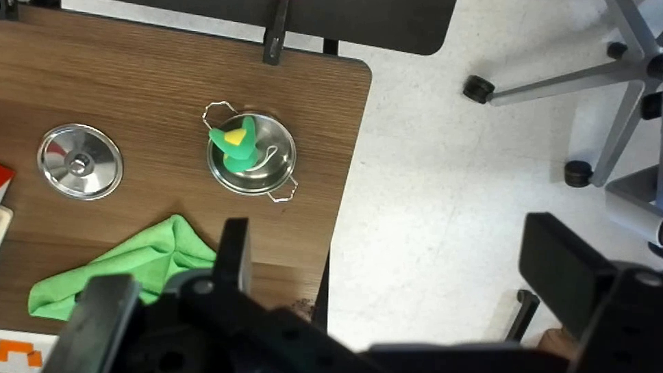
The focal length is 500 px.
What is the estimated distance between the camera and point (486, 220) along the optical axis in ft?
4.768

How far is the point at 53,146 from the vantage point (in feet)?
1.823

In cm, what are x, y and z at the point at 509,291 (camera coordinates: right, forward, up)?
(54.6, 158.1, -32.2)

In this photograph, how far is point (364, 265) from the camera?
1.497 m

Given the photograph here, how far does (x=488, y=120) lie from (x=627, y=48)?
33.1 centimetres

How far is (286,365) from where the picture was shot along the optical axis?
0.083m

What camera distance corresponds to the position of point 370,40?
0.516 m

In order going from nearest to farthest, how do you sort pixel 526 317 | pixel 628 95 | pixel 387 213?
pixel 628 95
pixel 387 213
pixel 526 317

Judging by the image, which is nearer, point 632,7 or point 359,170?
point 632,7

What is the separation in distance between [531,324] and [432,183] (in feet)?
2.036

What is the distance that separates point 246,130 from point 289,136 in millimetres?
52

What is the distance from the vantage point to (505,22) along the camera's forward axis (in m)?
1.201

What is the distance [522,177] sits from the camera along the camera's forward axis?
4.594 ft

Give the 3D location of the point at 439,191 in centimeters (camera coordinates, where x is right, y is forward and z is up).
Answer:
(29.4, 139.6, -1.3)

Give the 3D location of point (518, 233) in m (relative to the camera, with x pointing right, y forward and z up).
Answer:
(0.537, 1.484, -0.136)

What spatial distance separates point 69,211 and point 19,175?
2.74 inches

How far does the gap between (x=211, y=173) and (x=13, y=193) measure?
0.790ft

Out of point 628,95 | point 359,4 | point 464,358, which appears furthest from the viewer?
point 628,95

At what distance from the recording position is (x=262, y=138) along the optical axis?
21.81 inches

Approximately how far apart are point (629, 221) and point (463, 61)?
55.0cm

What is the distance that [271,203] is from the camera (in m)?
0.619

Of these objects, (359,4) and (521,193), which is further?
(521,193)
